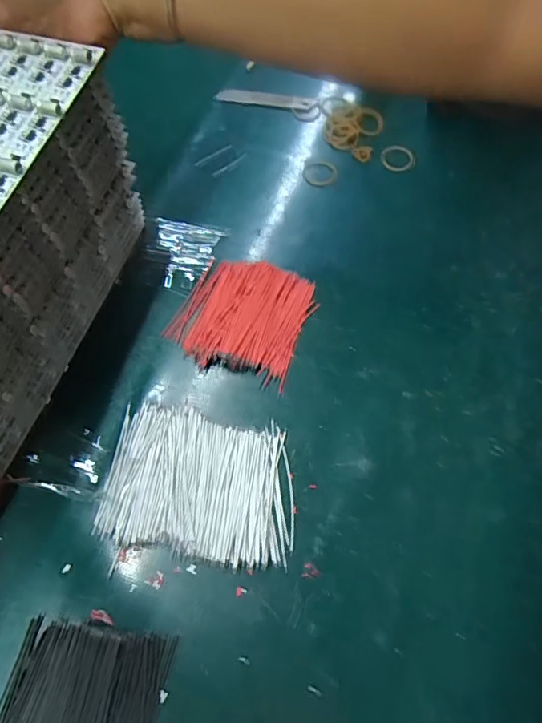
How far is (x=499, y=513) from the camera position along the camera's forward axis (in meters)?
0.32

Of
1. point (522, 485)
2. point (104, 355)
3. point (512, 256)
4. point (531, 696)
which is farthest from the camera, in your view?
point (512, 256)

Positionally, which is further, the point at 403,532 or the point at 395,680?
the point at 403,532

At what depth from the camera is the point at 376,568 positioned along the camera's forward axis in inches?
12.05

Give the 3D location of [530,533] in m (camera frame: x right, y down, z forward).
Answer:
(0.160, 0.106, 0.311)

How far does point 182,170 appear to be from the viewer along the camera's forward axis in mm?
453

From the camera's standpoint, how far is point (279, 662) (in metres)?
0.28

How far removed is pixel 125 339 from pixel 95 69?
0.18 m

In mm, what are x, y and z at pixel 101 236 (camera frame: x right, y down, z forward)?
(-122, -90, 364)

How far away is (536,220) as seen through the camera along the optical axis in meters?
0.44

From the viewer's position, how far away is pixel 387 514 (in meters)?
0.32

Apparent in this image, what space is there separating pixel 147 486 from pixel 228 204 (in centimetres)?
24.9

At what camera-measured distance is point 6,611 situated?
0.30m

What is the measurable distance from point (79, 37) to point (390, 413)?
0.31m

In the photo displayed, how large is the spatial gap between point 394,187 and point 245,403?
9.62 inches

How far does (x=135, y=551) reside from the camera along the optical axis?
1.013 ft

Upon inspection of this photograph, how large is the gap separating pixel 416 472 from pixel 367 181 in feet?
0.88

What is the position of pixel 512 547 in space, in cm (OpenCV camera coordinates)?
(14.7, 11.3, 30.7)

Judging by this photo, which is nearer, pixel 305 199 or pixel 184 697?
pixel 184 697

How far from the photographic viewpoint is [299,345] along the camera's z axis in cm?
37.6

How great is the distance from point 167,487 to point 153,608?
0.07m

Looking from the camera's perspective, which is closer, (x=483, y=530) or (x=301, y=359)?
(x=483, y=530)

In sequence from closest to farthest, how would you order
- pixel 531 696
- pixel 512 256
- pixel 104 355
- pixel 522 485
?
pixel 531 696 < pixel 522 485 < pixel 104 355 < pixel 512 256
